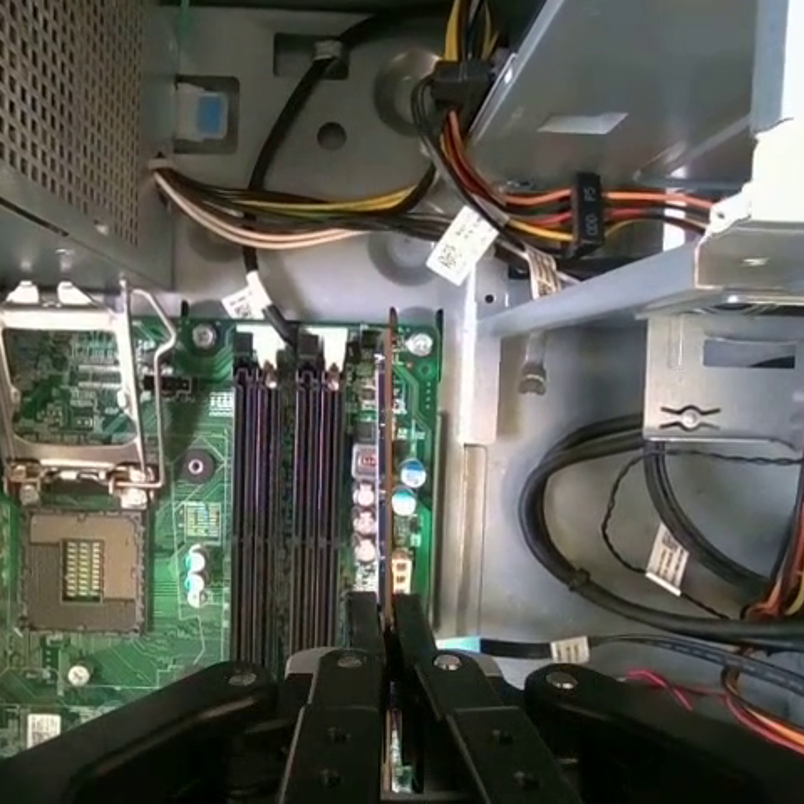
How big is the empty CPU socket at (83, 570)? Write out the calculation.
Actual size: about 4.0 cm
Edge pixels: (83, 513), (83, 630)
Size in the image = 630 - 513 = 117 px
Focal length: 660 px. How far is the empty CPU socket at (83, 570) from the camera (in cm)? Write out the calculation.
Depth = focal length * actual size / size in the image = 660 * 4.0 / 117 = 22.6 cm
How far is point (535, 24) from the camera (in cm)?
12.4
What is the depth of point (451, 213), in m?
0.227
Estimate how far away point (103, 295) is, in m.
0.196
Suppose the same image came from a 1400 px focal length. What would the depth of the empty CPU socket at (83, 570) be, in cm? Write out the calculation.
Depth = focal length * actual size / size in the image = 1400 * 4.0 / 117 = 47.9 cm
